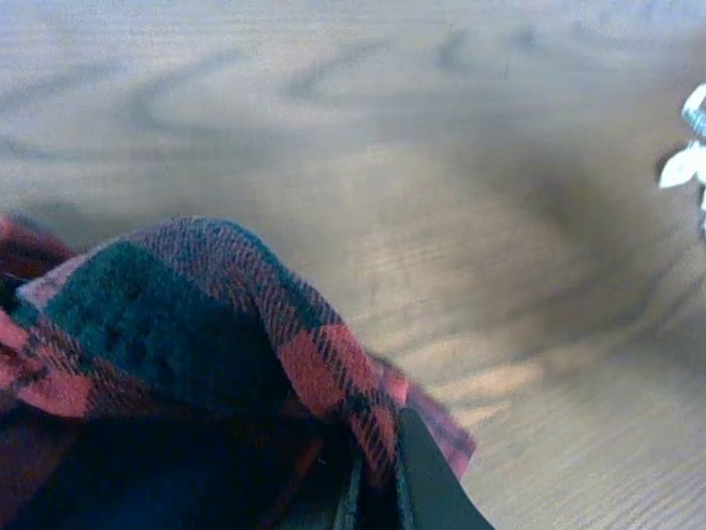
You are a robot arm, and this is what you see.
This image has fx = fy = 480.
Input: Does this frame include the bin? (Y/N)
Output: N
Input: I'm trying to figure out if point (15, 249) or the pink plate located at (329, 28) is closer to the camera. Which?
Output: Not in the image
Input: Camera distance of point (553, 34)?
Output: 441 mm
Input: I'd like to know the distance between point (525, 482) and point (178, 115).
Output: 303 mm
